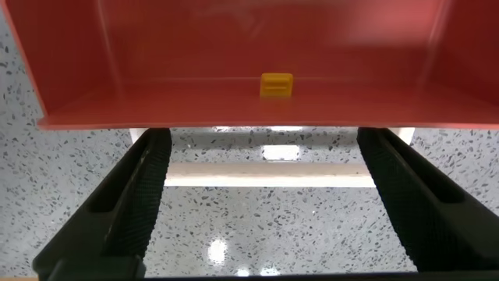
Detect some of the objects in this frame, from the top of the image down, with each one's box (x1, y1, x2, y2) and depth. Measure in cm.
1. yellow block: [260, 73, 293, 98]; 11.7 cm
2. white wooden frame: [130, 128, 415, 187]; 14.6 cm

